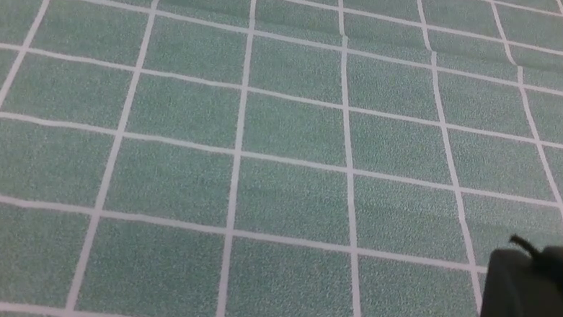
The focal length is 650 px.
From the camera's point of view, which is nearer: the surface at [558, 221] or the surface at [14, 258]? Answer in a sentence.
From the camera's viewpoint, the closer of the surface at [558, 221] and the surface at [14, 258] is the surface at [14, 258].

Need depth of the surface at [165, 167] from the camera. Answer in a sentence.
The camera is separated from the surface at [165, 167] by 0.247 meters.

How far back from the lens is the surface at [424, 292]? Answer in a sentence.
The depth at the surface at [424, 292] is 0.238 meters.

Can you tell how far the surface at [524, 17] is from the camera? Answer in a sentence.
Measured from the camera, the surface at [524, 17] is 0.380 meters away.

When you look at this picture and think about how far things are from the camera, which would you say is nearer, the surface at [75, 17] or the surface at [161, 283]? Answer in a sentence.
Of the surface at [75, 17] and the surface at [161, 283], the lower depth value goes to the surface at [161, 283].

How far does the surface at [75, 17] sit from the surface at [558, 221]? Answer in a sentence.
Measured point to point, the surface at [558, 221] and the surface at [75, 17] are 0.228 meters apart.

